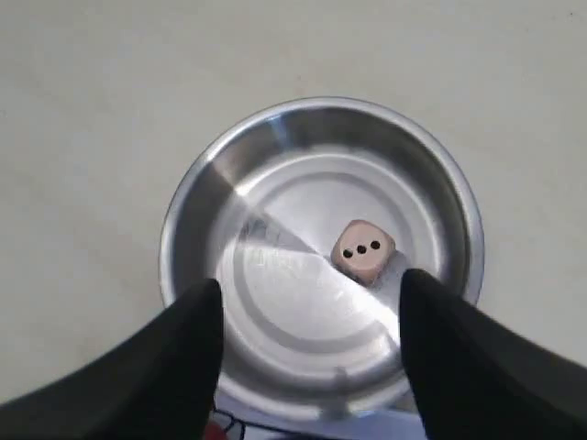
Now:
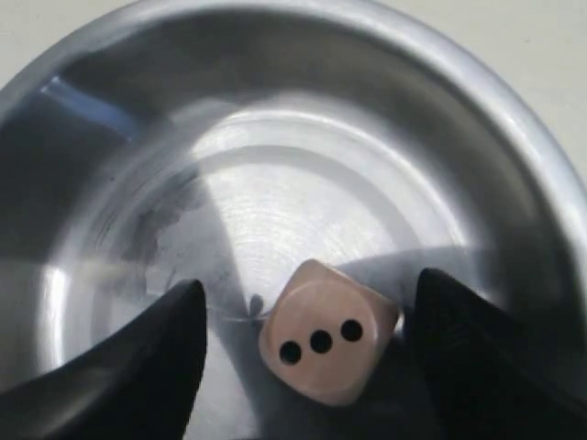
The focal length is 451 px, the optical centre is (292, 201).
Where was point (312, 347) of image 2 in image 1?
[357, 251]
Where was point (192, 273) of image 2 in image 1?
[290, 231]
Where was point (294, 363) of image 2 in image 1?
[349, 257]
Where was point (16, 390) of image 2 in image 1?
on the gripper
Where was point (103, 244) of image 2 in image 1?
[244, 214]
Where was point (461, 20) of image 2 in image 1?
[433, 123]
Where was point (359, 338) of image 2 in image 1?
[378, 248]
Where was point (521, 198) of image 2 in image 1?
[448, 194]
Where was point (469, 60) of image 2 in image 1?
[430, 139]
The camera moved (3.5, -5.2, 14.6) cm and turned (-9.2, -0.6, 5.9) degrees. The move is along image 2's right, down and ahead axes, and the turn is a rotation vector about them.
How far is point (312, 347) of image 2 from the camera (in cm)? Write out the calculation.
Match in image 1: (357, 251)
Lens distortion: small
With the camera's turn undone = (357, 251) rotated by (9.2, 0.6, -5.9) degrees = (363, 171)
Disparity in y = 171 - 347 = -176 px
Pixels from centre = 171 - 201 = -30 px
Depth = (focal length × move down - pixels from centre × move ahead) / disparity = (451 × (-5.2) - (-30) × 14.6) / (-176) = (-2345.2 - (-438)) / (-176) = -1907.2 / (-176) = 10.8 cm
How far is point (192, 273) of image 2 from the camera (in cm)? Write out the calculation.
Match in image 1: (290, 231)
Lens distortion: small
With the camera's turn undone = (290, 231) rotated by (9.2, 0.6, -5.9) degrees = (294, 158)
Disparity in y = 158 - 273 = -115 px
Pixels from centre = 158 - 201 = -43 px
Depth = (focal length × move down - pixels from centre × move ahead) / disparity = (451 × (-5.2) - (-43) × 14.6) / (-115) = (-2345.2 - (-627.8)) / (-115) = -1717.4 / (-115) = 14.9 cm
